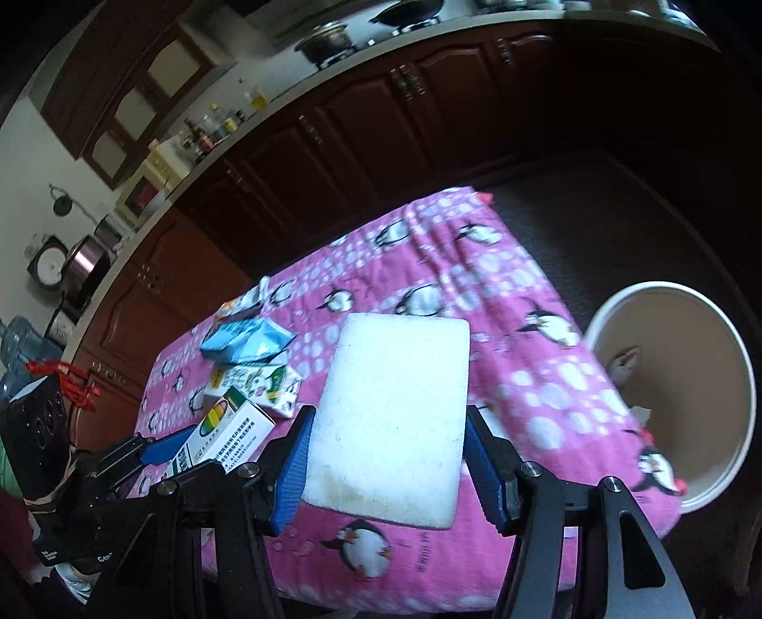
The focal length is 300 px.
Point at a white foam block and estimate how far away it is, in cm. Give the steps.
Position in the image: (390, 420)
Edge pixels: (318, 407), (464, 426)
Size in pixels = √((464 − 318)² + (426 − 407)²) = 147 px
Physical size ≈ 5.7 cm
Distance = focal length × physical size / size in pixels = 300 × 5.7 / 147 = 11.6 cm
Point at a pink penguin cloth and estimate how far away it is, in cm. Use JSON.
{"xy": [440, 254], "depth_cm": 31.3}
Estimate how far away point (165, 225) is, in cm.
102.6
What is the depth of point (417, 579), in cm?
12.0
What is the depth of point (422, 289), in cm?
29.8
